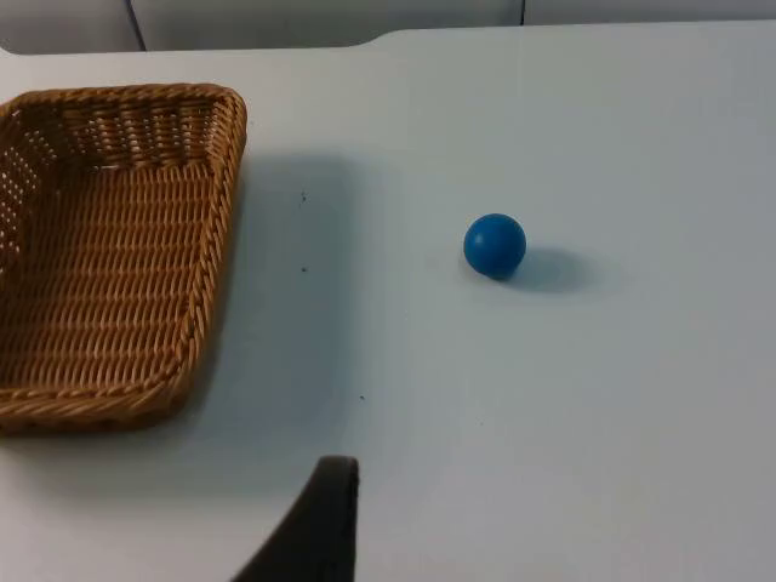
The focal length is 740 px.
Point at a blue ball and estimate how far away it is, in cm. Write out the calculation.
Position in the image: (494, 241)
Edges: (468, 231), (522, 258)
Size in the image = √((522 - 468)² + (258 - 231)²) = 60 px
Actual size ≈ 4.1 cm
Distance from the camera = focal length · actual size / size in the image = 740 · 4.1 / 60 = 50.6 cm
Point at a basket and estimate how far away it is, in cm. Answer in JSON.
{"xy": [119, 175], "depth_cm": 59.5}
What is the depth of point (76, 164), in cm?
59.6
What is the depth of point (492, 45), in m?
0.721
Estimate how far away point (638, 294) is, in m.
0.509
